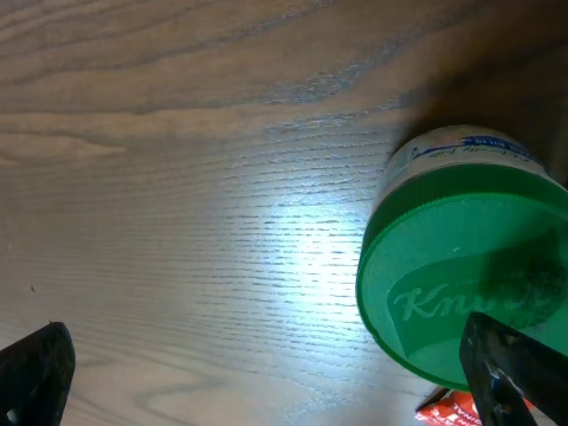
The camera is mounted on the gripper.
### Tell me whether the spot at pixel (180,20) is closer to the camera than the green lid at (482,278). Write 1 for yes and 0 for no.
0

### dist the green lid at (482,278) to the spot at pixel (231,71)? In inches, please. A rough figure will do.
about 6 in

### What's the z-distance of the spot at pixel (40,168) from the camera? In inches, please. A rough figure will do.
about 10 in

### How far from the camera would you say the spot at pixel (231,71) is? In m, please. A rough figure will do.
about 0.19 m

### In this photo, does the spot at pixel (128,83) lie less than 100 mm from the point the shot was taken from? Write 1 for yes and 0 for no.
0

